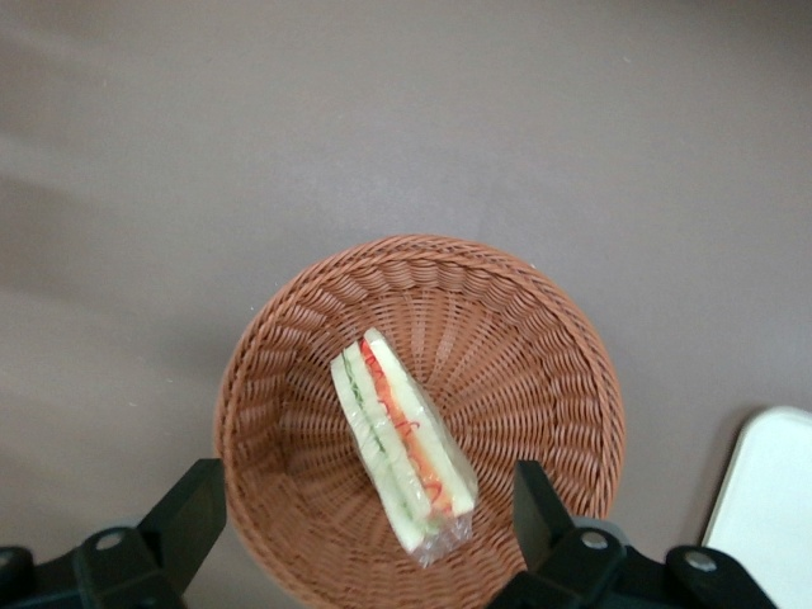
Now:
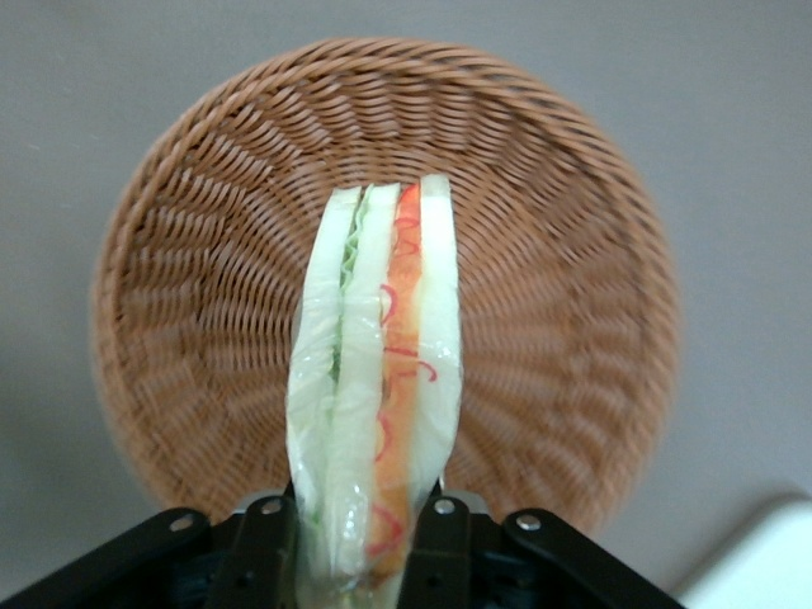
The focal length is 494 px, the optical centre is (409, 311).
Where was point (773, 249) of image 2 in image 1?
[648, 252]
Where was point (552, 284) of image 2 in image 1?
[512, 343]
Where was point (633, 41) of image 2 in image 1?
[491, 165]
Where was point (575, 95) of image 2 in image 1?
[470, 214]
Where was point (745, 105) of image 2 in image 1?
[582, 172]
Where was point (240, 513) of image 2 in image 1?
on the gripper
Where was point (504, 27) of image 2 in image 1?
[405, 193]
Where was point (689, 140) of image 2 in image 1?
[558, 208]
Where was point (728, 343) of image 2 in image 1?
[651, 325]
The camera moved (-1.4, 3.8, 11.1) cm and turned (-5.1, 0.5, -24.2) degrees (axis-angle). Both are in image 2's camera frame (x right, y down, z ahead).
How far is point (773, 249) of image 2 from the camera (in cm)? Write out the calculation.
Match in image 1: (648, 252)
Lens distortion: small
Corrected for the turn = (648, 252) rotated by (5.1, -0.5, 24.2) degrees = (656, 312)
Disparity in x = 656 - 773 = -117 px
Pixels from centre = 656 - 409 = 247 px
Depth = (focal length * move right - pixels from centre * move ahead) / disparity = (494 * (-1.4) - 247 * 11.1) / (-117) = (-691.6 - 2741.7) / (-117) = -3433.3 / (-117) = 29.3 cm
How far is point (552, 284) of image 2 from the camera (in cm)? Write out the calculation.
Match in image 1: (512, 343)
Lens distortion: small
Corrected for the turn = (512, 343) rotated by (5.1, -0.5, 24.2) degrees = (494, 338)
Disparity in x = 494 - 552 = -58 px
Pixels from centre = 494 - 409 = 85 px
Depth = (focal length * move right - pixels from centre * move ahead) / disparity = (494 * (-1.4) - 85 * 11.1) / (-58) = (-691.6 - 943.5) / (-58) = -1635.1 / (-58) = 28.2 cm
